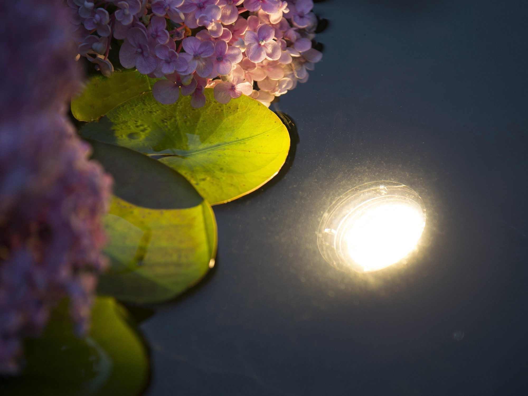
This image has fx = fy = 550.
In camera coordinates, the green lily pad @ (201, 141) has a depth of 38.5 centimetres.
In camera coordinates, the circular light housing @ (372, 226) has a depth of 36.4 centimetres.
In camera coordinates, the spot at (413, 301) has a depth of 33.4 centimetres.
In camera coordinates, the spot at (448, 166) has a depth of 38.9 centimetres.
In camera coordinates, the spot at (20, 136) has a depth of 22.1 centimetres.
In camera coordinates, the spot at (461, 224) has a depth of 36.3 centimetres.
